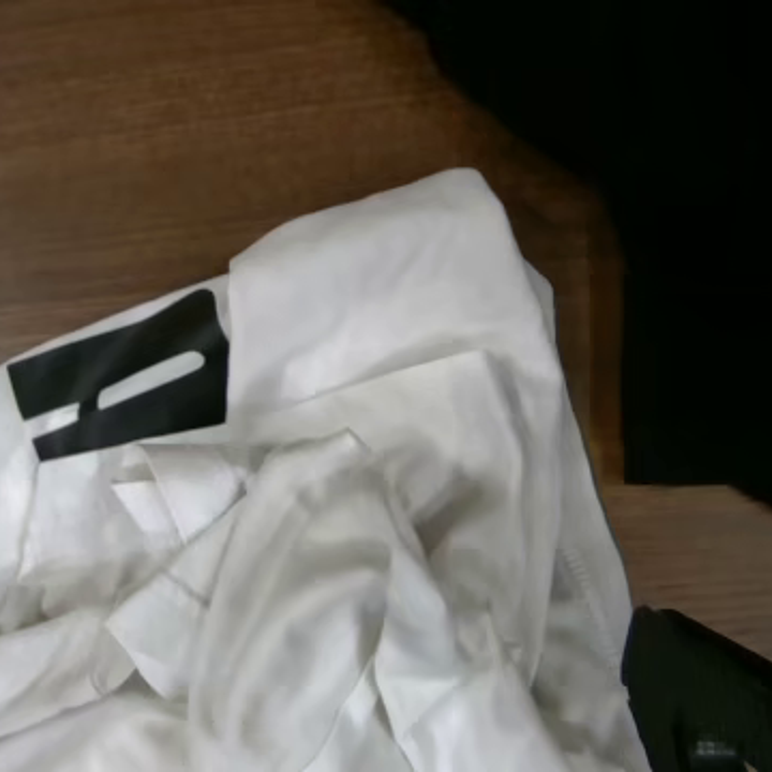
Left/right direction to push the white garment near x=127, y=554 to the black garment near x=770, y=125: right.
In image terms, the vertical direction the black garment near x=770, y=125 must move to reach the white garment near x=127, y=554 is down.
